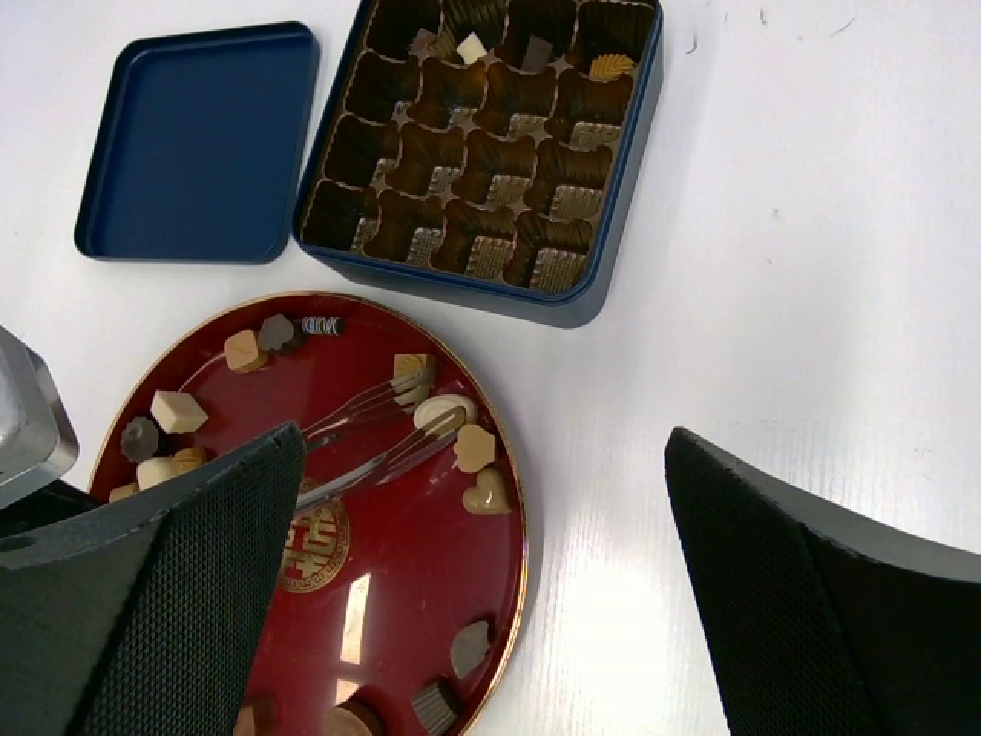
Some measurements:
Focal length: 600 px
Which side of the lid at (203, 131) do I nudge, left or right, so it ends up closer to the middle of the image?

left

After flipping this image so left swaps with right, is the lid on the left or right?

right

